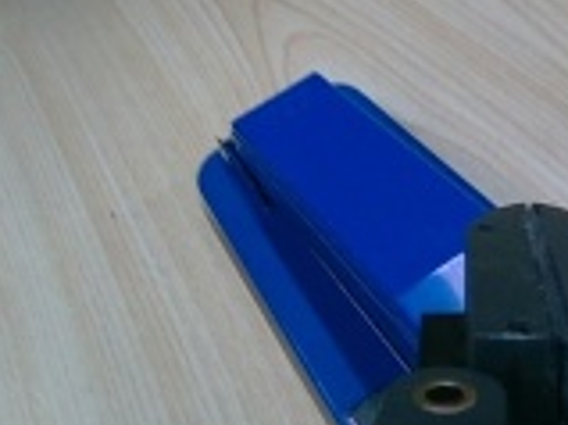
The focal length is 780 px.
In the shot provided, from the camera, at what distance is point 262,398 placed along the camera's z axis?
0.170m

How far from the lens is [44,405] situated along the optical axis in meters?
0.188

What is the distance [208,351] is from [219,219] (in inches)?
1.24

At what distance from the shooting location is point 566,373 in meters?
0.073

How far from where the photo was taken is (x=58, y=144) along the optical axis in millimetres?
243

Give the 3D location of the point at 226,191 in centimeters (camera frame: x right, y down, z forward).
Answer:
(-1.3, -0.5, 19.5)

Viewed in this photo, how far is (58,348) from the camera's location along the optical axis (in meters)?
0.197

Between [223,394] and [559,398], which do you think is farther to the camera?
[223,394]

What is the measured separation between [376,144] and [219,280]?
0.166 ft

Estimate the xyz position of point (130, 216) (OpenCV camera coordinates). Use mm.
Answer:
(-38, 1, 216)

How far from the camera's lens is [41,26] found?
0.283 metres

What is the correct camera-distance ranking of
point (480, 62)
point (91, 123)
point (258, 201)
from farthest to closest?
point (91, 123) > point (480, 62) > point (258, 201)

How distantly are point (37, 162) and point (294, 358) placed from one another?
107 millimetres

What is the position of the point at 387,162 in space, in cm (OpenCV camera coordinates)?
(2.3, -1.1, 17.2)

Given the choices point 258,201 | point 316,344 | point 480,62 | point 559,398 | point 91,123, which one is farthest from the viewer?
point 91,123

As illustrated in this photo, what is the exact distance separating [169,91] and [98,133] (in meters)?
0.023

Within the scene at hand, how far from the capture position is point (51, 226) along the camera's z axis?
222 millimetres

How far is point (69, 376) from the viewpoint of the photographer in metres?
0.191

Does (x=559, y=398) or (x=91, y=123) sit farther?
(x=91, y=123)

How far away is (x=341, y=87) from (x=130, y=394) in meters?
0.091

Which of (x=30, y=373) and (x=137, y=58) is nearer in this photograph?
(x=30, y=373)

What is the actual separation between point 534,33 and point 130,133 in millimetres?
118

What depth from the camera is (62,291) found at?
20.7cm
